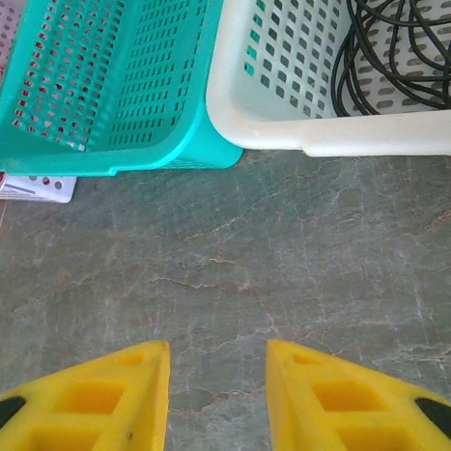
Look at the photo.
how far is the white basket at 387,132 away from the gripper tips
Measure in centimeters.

10.7cm

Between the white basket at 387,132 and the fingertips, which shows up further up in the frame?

The white basket at 387,132

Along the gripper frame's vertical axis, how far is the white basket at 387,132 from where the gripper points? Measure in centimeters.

Up: 3.8cm

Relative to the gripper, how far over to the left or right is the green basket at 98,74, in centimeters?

Left: 13.4cm

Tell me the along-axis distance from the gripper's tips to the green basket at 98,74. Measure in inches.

15.1in

